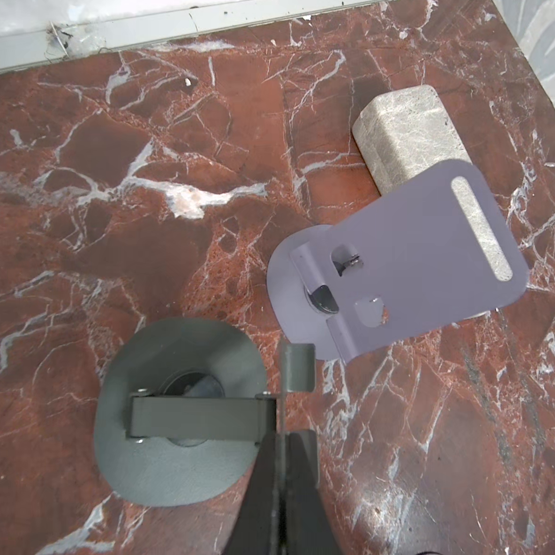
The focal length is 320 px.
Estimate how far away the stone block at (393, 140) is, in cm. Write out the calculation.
Actual size ~ 7.2 cm
Opposite edges: (361, 153), (450, 118)
Size in the image = sqrt((450 - 361)**2 + (153 - 118)**2) = 96 px
Depth = focal length * actual size / size in the image = 320 * 7.2 / 96 = 24.0 cm
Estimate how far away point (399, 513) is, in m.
0.197
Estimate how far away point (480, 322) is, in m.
0.255
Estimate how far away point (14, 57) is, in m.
0.186
